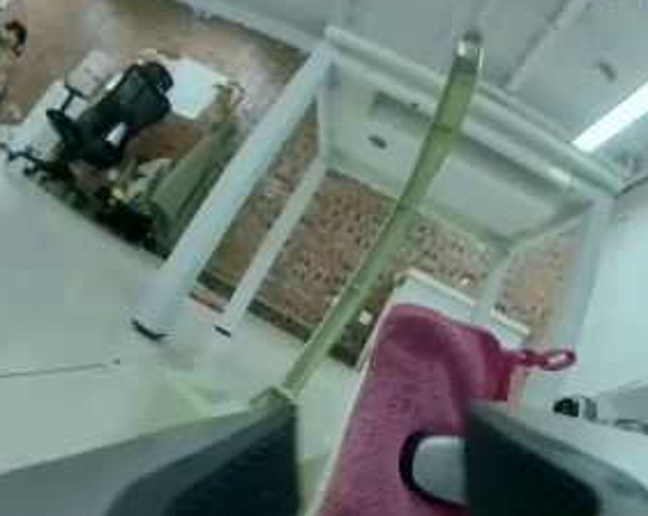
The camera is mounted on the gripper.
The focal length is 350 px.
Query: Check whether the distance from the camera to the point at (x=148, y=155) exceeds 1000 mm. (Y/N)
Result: Y
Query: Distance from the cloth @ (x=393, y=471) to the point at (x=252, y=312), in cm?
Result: 274.1 cm
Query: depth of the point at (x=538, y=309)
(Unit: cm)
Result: 281.6 cm
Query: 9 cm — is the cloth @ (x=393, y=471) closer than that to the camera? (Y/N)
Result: N
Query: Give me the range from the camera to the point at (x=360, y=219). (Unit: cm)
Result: 296.0 cm
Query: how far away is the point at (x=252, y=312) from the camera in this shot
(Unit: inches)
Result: 109.5 in
